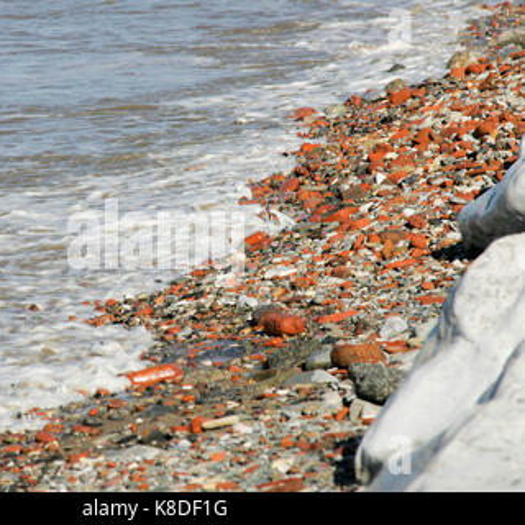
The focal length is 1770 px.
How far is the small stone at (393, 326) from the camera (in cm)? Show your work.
Edge pixels: (380, 328), (408, 328)
Actual size ≈ 14.6 cm
Size in the image = 408 − 380 = 28 px
Depth = focal length × actual size ÷ size in the image = 1770 × 14.6 ÷ 28 = 922.9 cm
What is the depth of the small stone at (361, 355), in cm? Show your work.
Edge pixels: (330, 357), (383, 352)
Actual size ≈ 25.3 cm
Size in the image = √((383 − 330)² + (357 − 352)²) = 53 px
Depth = focal length × actual size ÷ size in the image = 1770 × 25.3 ÷ 53 = 844.9 cm
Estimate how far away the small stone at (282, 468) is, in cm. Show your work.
Edge pixels: (271, 466), (293, 466)
Actual size ≈ 8.6 cm
Size in the image = 293 − 271 = 22 px
Depth = focal length × actual size ÷ size in the image = 1770 × 8.6 ÷ 22 = 691.9 cm
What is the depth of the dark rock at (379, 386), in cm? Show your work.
Edge pixels: (348, 374), (404, 374)
Actual size ≈ 24.4 cm
Size in the image = 404 − 348 = 56 px
Depth = focal length × actual size ÷ size in the image = 1770 × 24.4 ÷ 56 = 771.2 cm
